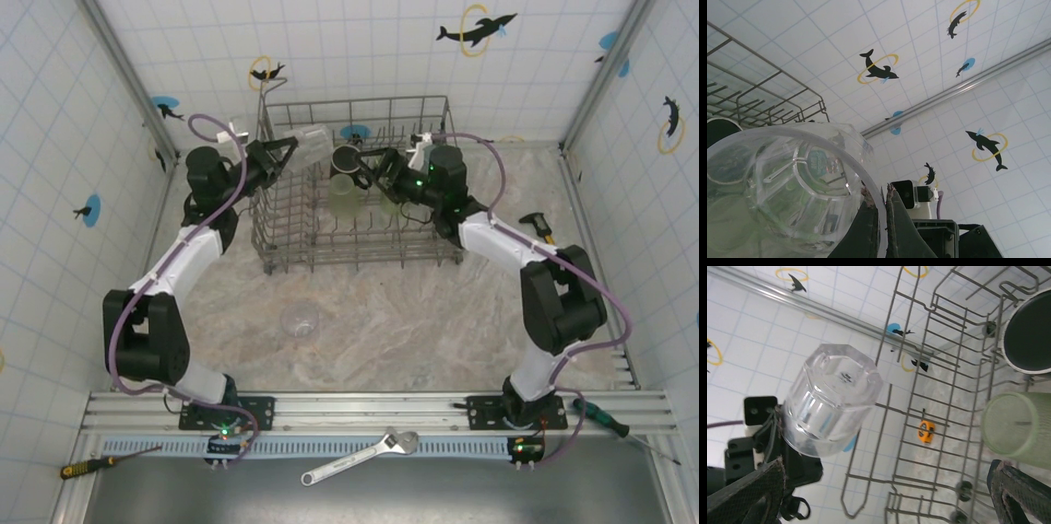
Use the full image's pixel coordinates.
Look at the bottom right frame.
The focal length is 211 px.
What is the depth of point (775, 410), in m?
0.209
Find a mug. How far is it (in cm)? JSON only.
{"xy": [1029, 336], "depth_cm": 20.2}
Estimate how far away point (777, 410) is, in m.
0.214
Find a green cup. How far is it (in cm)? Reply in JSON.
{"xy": [1016, 427], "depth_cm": 17.6}
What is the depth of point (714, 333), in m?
0.601
